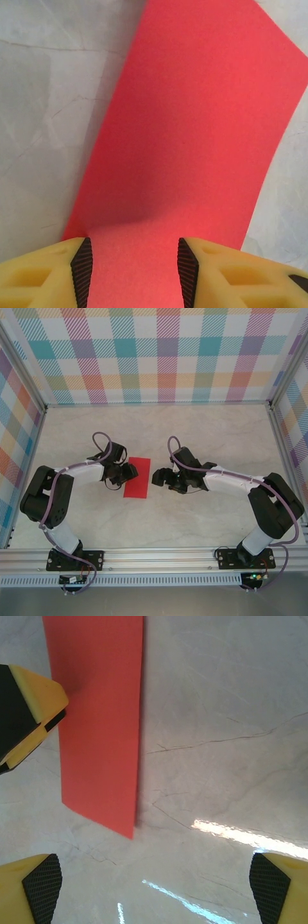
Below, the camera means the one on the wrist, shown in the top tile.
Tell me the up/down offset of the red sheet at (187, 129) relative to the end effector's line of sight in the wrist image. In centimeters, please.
up by 3.7

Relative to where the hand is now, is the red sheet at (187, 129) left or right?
right

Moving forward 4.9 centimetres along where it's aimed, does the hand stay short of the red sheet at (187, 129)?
no

